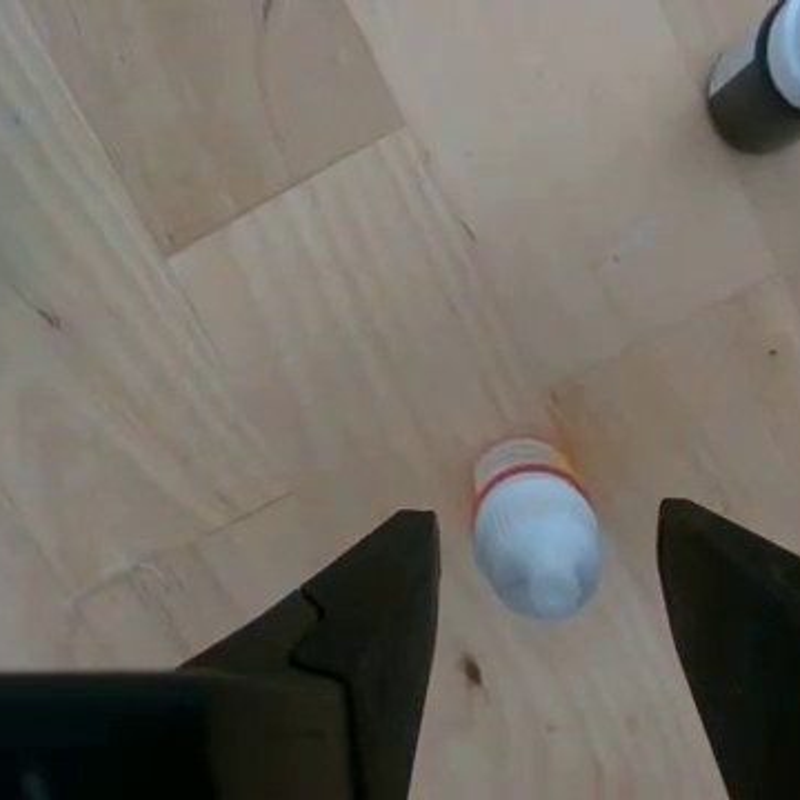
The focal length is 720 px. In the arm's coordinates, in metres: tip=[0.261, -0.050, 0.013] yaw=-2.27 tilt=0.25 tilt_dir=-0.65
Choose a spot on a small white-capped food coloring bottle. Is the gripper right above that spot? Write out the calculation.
Small white-capped food coloring bottle: pixel (532, 530)
Spot straight below the gripper: (550, 527)
Gap right in the image: about -0.005 m
Gap up in the image: about 0.004 m
Image right, in the arm's axes = (cos(yaw), sin(yaw)) = (cos(-2.27), sin(-2.27)) = (-0.644, -0.765)
Image up, in the arm's axes = (-sin(yaw), cos(yaw)) = (0.765, -0.644)
Move = gap right * image right + gap up * image up = -0.005 * (-0.644, -0.765) + 0.004 * (0.765, -0.644) = (0.006, 0.001) m
Goal = tip + move = (0.261, -0.050) + (0.006, 0.001) = (0.267, -0.049) m
Distance to move = sqrt(0.006^2 + 0.001^2) = 0.006 m
Lined up (within 0.02 m)? 0.006 < 0.02, so yes
